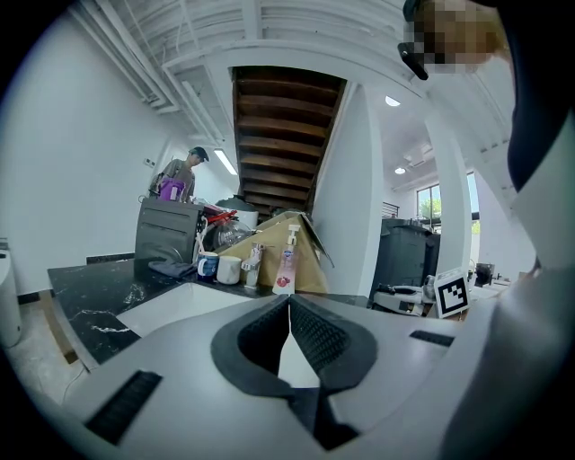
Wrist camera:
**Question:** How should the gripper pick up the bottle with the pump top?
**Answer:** Grip its body from the sides, keeping it upright.

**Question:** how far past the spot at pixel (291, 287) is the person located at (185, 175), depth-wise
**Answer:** About 0.79 m.

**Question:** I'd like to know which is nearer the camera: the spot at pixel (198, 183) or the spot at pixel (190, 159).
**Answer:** The spot at pixel (190, 159).

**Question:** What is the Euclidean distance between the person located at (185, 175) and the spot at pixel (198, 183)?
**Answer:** About 1.68 m.

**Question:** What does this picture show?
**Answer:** A wide-angle view from above a gripper shows a black marble-patterned surface with bottles and containers on it, in a white room with a wooden staircase overhead and people nearby.

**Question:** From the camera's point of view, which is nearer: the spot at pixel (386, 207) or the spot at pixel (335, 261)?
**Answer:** The spot at pixel (335, 261).

